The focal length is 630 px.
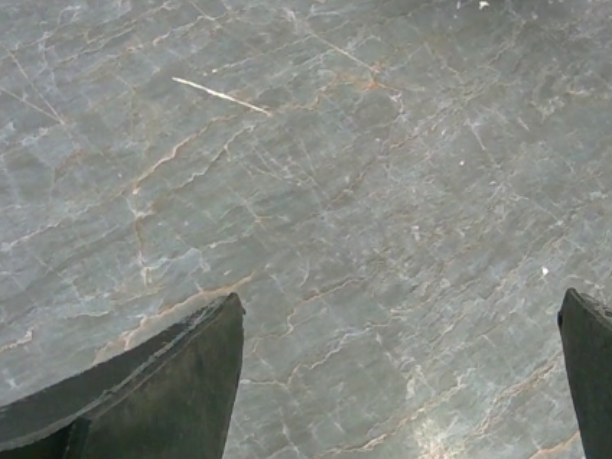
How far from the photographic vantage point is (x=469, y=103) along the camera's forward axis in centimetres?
46.1

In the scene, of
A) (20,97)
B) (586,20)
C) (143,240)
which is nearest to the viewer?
(143,240)

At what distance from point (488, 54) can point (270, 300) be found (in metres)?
0.263

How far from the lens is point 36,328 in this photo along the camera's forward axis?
0.373m

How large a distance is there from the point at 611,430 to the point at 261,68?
1.272 feet

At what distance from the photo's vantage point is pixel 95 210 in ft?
1.319

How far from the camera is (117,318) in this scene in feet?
1.242

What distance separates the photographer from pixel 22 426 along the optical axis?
3.23 inches

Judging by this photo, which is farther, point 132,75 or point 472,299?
point 132,75

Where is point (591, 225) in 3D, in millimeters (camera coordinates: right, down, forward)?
(209, -3, 432)

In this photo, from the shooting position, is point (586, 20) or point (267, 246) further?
point (586, 20)

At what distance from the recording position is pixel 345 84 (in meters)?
0.456

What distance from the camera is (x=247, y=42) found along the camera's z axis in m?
0.460

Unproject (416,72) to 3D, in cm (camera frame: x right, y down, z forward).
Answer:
(8.4, -11.9, 46.7)

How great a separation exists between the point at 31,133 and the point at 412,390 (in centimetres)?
28.3

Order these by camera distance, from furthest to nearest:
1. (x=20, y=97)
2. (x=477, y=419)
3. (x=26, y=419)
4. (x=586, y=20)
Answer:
(x=586, y=20) > (x=20, y=97) > (x=477, y=419) > (x=26, y=419)

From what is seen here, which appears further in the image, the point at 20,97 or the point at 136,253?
the point at 20,97

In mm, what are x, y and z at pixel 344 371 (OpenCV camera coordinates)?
(24, 85, 377)

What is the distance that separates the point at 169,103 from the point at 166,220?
0.275 ft

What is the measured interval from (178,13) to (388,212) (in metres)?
0.207

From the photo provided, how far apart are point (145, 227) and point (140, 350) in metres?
0.293

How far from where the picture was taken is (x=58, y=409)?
0.293ft

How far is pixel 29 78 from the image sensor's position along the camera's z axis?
1.415ft
